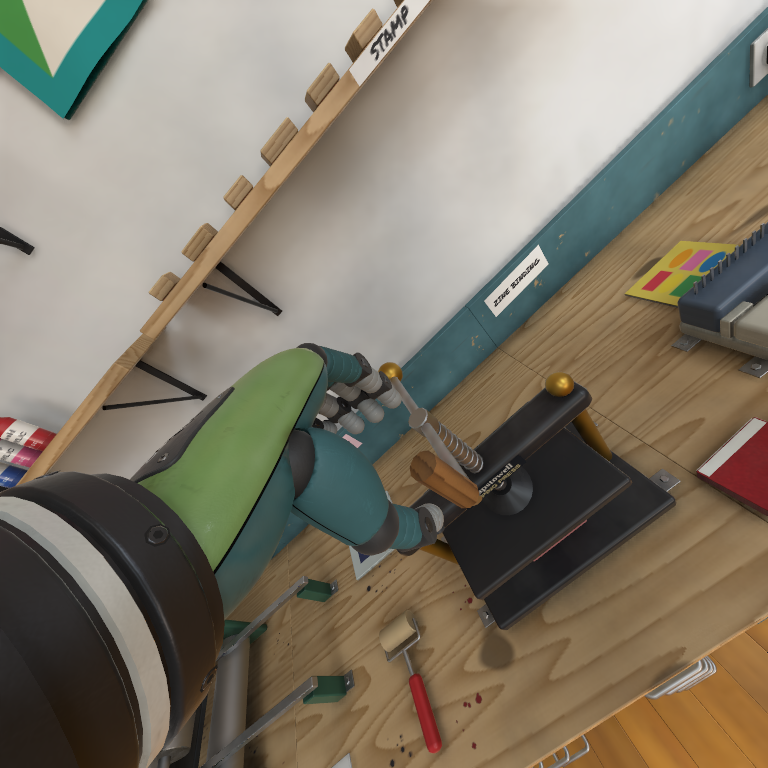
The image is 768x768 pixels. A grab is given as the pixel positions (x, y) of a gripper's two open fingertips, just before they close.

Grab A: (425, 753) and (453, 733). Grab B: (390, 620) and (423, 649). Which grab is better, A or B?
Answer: B

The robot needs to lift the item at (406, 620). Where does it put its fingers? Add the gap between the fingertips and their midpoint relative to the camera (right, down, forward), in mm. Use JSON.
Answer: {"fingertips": [[404, 686], [429, 664]], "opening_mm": 61, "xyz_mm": [56, 501, 523]}

